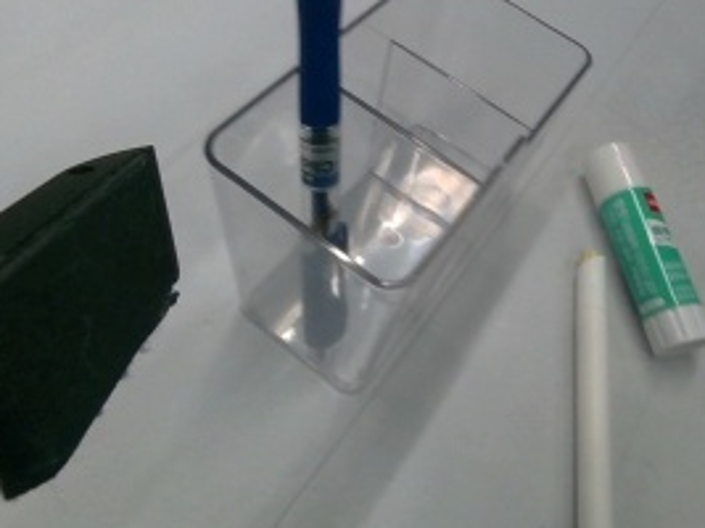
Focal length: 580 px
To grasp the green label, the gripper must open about 0.9 in.
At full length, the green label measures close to 2.1 in.
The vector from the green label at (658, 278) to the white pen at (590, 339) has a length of 1.5 in.
